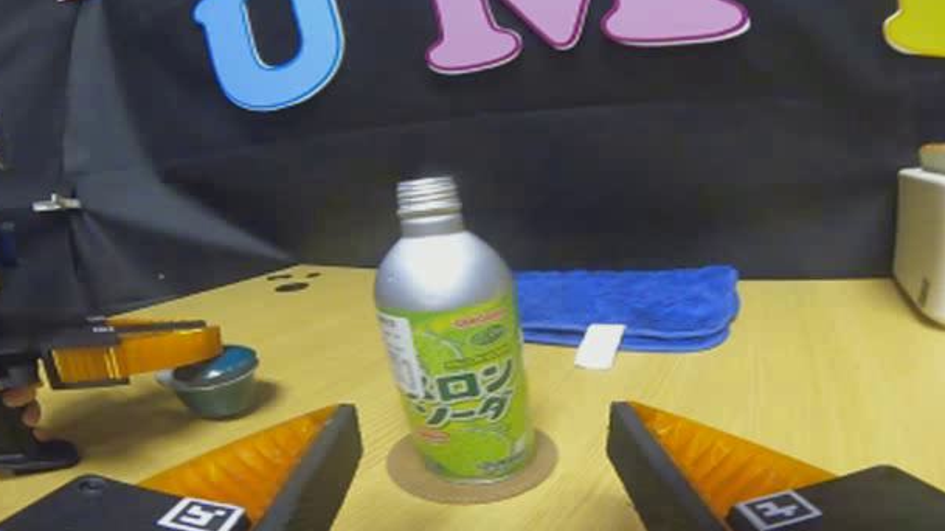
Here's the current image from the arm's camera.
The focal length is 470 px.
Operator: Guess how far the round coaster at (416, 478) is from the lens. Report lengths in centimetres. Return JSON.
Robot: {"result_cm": 23}
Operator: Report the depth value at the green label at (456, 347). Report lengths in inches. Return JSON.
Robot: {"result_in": 8}
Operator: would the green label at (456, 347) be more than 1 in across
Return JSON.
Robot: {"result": true}
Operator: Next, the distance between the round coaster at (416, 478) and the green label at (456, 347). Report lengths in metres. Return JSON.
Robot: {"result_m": 0.11}
